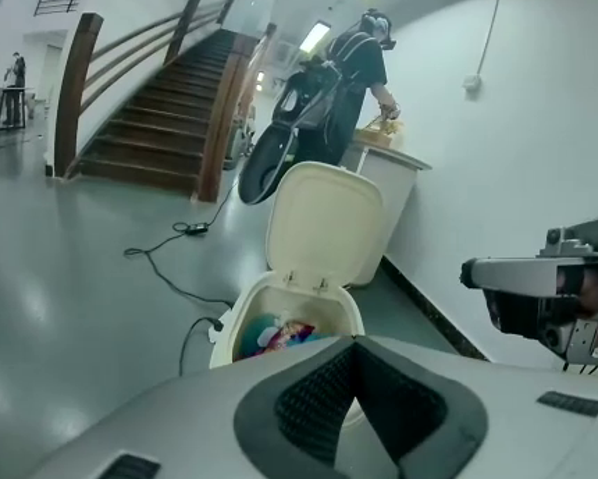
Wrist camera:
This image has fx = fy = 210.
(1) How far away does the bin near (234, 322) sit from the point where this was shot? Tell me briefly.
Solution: About 30 cm.
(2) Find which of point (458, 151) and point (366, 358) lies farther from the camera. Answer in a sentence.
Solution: My answer is point (458, 151).
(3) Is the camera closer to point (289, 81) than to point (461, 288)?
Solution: No
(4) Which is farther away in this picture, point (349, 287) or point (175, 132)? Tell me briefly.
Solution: Point (175, 132).
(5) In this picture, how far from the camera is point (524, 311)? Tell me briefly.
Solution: Close to 12 cm.
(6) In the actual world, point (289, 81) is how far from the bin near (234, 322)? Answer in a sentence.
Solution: They're about 117 cm apart.
